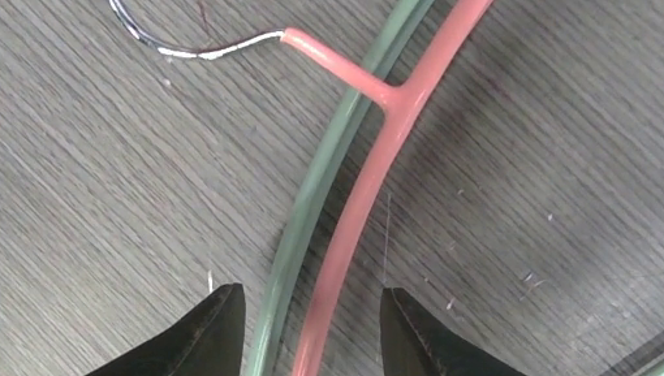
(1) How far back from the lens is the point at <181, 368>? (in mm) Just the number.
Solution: 85
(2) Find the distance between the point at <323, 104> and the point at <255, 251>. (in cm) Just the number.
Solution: 4.8
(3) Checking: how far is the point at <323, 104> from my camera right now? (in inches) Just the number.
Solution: 6.2
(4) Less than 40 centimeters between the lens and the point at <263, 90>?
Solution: Yes
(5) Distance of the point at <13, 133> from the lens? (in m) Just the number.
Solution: 0.186
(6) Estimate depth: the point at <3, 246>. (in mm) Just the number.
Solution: 193
